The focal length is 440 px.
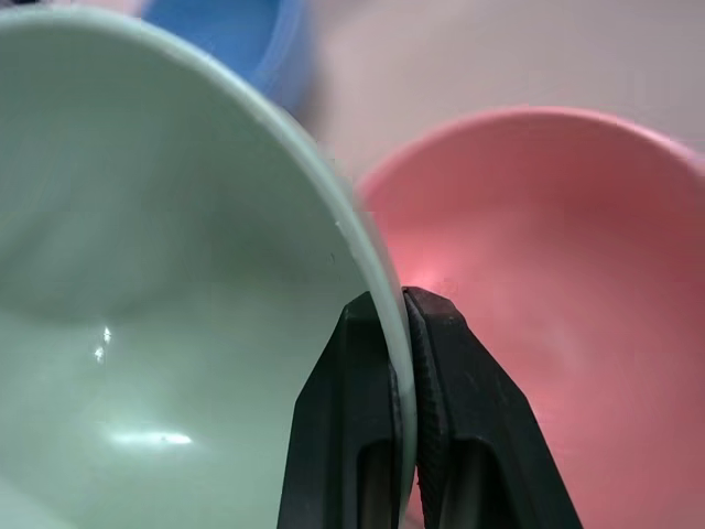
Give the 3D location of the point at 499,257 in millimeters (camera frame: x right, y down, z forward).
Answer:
(60, -4, 176)

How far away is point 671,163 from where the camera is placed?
4.89 inches

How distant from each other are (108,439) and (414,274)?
12.5cm

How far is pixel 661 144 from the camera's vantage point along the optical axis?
12.3cm

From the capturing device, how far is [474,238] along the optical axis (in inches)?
7.05

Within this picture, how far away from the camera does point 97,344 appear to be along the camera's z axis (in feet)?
0.439

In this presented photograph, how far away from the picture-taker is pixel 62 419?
13.4 centimetres

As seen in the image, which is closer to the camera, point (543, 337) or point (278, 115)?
point (278, 115)

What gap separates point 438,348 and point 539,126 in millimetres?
103

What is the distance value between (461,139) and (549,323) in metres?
0.077

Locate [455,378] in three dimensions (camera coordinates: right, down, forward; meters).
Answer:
(0.015, 0.016, 0.062)

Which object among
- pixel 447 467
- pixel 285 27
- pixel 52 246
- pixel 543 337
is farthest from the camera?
pixel 285 27

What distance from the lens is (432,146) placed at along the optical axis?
0.495 feet

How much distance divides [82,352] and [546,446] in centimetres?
13.4

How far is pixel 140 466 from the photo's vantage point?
0.133 meters

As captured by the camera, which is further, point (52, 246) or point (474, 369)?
point (52, 246)

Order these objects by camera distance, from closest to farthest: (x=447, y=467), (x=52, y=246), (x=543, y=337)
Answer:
1. (x=447, y=467)
2. (x=52, y=246)
3. (x=543, y=337)

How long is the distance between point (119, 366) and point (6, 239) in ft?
0.156

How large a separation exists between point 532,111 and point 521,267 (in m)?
0.062

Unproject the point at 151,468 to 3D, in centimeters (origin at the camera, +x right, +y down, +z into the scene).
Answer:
(-6.2, 6.3, 13.3)

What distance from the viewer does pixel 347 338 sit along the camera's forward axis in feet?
0.226

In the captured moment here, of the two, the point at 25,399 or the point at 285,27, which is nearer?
the point at 25,399

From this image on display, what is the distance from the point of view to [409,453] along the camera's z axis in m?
0.066
